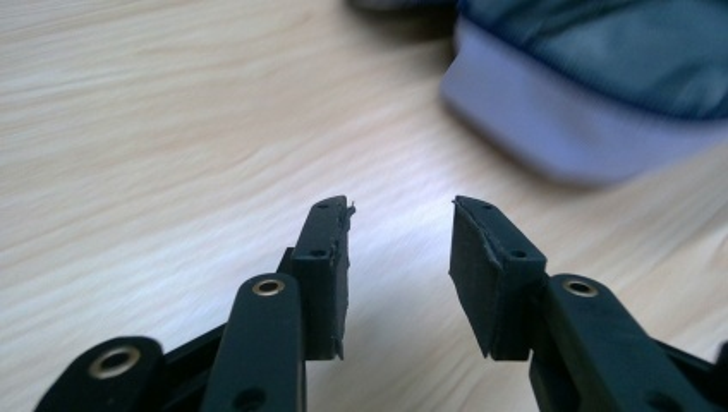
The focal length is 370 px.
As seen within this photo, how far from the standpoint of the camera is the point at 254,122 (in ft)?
0.57

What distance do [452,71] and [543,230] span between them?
80 millimetres

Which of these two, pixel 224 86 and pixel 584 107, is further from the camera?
pixel 224 86

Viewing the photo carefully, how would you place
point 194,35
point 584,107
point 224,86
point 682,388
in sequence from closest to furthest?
point 682,388
point 584,107
point 224,86
point 194,35

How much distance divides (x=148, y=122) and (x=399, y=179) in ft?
0.39

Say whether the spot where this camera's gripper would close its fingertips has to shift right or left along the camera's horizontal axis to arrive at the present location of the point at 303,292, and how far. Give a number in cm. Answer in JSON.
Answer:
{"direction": "left", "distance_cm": 2.2}

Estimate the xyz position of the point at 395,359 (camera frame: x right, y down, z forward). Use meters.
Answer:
(0.010, 0.049, 0.119)

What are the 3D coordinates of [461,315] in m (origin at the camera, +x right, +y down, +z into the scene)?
(0.033, 0.037, 0.127)

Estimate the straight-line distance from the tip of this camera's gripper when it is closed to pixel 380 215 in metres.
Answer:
0.04

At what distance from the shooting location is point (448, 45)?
0.21 meters

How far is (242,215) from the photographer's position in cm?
14.5

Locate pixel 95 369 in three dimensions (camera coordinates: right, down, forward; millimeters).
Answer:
(-39, 23, 53)

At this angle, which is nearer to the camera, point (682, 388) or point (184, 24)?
point (682, 388)

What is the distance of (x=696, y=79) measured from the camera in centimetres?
19.0

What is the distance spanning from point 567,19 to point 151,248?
245 mm

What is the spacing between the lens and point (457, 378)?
0.12 metres

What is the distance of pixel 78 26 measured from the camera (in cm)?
20.8

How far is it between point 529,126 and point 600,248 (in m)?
0.06

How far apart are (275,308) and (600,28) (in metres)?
0.25

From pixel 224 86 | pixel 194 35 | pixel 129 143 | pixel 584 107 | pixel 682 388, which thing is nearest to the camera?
pixel 682 388

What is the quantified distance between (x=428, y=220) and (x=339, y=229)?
71 mm

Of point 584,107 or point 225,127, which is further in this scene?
point 225,127

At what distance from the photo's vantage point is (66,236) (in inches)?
5.39

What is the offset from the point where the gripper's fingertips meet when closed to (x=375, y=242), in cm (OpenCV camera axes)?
(-0.5, 0.6, 2.8)

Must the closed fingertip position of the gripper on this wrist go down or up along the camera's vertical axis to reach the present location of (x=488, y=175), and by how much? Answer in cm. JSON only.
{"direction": "up", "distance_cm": 2.1}

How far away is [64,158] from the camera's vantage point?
156 mm

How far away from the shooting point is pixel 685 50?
0.678 ft
